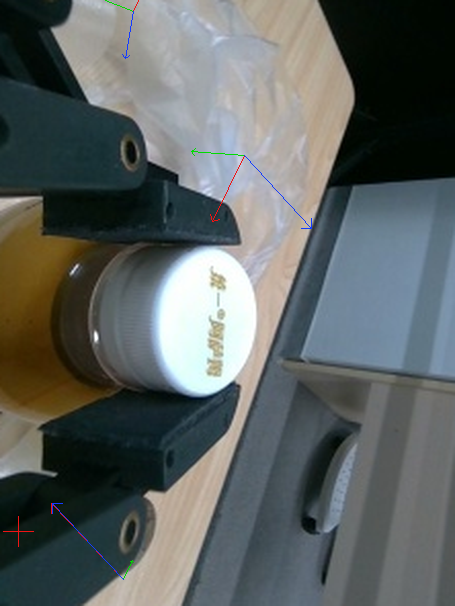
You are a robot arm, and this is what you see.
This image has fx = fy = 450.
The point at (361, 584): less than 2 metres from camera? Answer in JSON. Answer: {"result": true}
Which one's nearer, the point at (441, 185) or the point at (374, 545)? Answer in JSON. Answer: {"result": "point at (374, 545)"}
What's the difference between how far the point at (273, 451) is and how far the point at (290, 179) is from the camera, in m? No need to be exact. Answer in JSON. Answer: {"result_m": 1.3}
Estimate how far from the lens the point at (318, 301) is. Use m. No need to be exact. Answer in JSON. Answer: {"result_m": 1.6}
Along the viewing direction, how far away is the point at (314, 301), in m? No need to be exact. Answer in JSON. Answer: {"result_m": 1.6}
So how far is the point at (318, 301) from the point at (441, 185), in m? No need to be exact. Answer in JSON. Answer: {"result_m": 0.6}
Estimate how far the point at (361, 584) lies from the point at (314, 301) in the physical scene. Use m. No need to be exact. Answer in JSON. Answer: {"result_m": 0.8}
